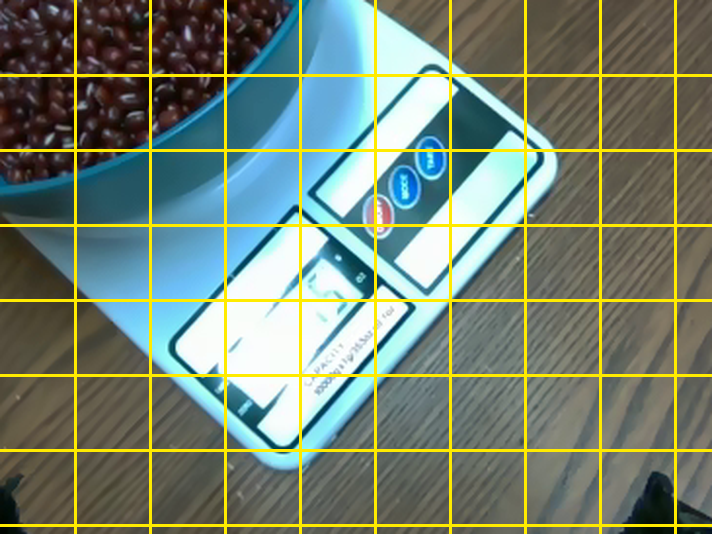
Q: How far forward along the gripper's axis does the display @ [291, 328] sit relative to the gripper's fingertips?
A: 121 mm
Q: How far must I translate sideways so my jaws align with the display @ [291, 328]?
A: left 14 mm
